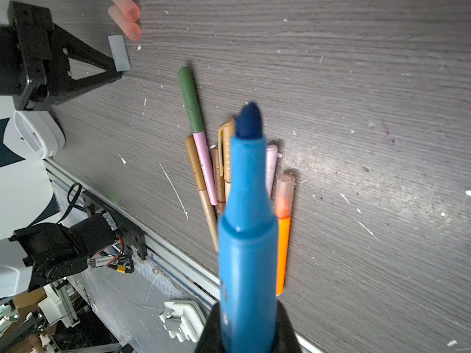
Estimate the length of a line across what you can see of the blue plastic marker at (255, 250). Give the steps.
Real span: about 1.4 cm
Endpoints: (219, 250), (277, 250)
Span in pixels = 277 - 219 = 58 px
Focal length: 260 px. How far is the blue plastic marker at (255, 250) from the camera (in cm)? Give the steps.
Depth = focal length * real span / span in pixels = 260 * 1.4 / 58 = 6.3 cm
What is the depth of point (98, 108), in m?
0.396
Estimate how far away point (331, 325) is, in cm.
26.0
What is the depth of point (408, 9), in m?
0.144
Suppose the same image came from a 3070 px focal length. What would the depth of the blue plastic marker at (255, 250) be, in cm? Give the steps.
Depth = focal length * real span / span in pixels = 3070 * 1.4 / 58 = 74.1 cm
